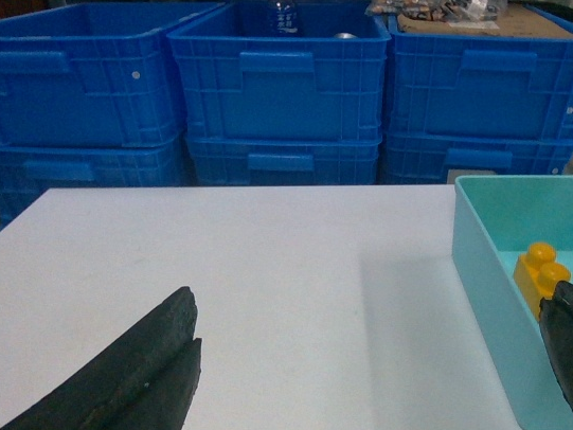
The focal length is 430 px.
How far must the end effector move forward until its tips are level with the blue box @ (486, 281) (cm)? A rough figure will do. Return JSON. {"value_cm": 21}
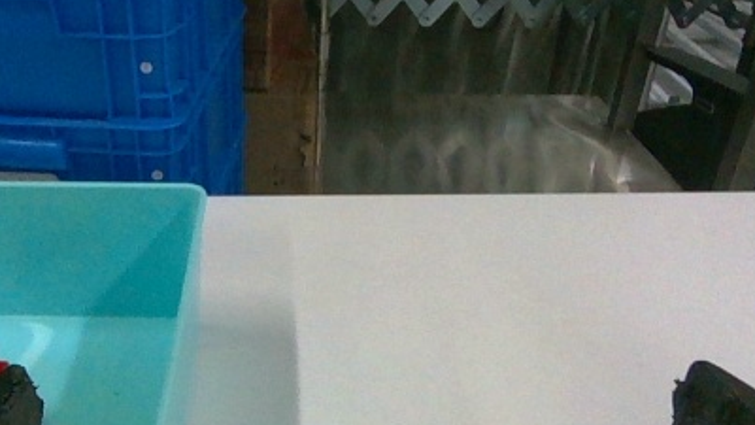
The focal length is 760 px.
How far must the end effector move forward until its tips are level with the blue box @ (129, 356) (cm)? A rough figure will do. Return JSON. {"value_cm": 29}
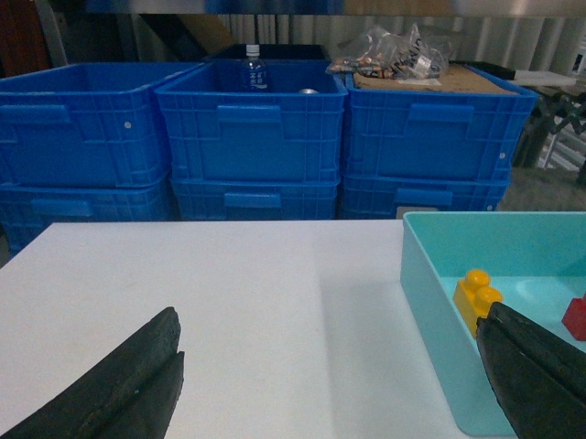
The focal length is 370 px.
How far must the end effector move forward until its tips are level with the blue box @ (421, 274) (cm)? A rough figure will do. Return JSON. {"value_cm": 24}
